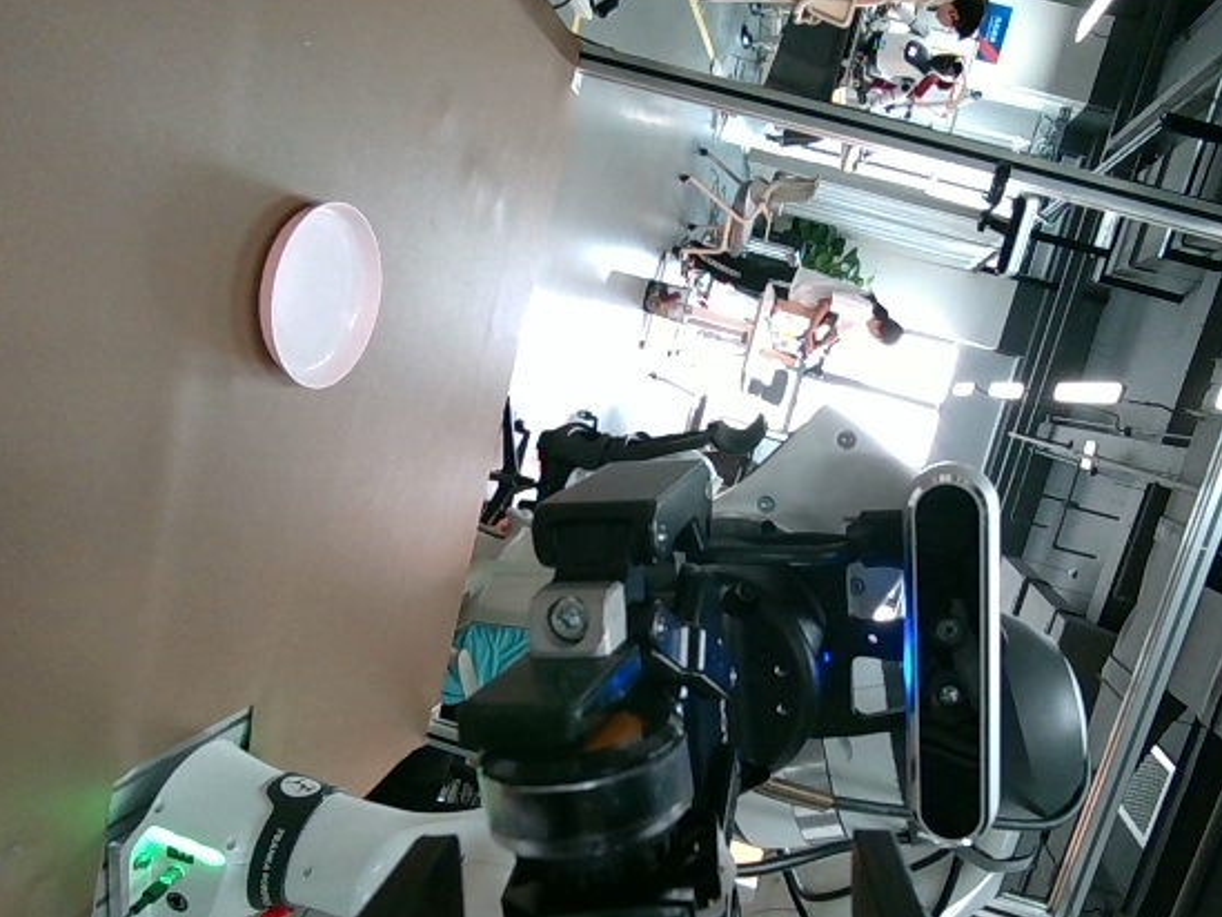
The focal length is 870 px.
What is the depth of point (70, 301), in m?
0.596
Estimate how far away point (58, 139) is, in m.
0.556
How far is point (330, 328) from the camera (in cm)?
89.4
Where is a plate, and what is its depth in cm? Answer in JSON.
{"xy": [319, 294], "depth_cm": 86.0}
